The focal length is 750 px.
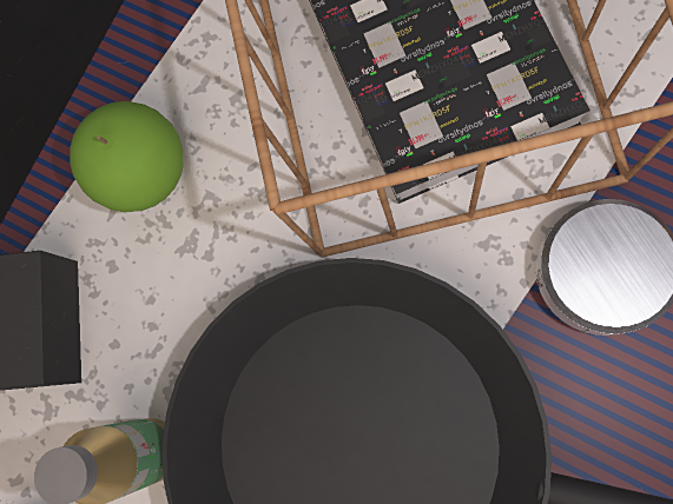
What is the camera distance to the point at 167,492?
18.42 inches

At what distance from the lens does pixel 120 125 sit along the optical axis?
0.485m

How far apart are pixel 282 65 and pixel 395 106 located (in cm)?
9.7

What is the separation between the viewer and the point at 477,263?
50.9cm

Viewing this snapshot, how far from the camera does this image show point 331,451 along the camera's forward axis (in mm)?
499

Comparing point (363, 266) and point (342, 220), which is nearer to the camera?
point (363, 266)

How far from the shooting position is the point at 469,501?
0.483m

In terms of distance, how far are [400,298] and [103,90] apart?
0.279 meters

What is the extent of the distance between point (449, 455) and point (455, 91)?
0.790 feet

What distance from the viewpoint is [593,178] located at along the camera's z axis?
1.665ft

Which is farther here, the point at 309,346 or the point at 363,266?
the point at 309,346

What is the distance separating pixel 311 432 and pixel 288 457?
23 mm

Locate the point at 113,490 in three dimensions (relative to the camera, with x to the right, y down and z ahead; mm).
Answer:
(-127, 136, 424)

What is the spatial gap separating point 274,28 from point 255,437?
0.294m

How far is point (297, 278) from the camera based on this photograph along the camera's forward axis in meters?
0.484

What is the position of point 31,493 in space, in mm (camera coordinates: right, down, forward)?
(-216, 171, 525)

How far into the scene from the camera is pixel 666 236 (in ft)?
1.514

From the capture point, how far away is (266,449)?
0.505 metres

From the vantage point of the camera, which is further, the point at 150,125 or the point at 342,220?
the point at 342,220

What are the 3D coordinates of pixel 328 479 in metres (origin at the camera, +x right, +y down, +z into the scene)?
(-0.006, 0.152, 0.496)

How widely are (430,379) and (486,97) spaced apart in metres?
0.192
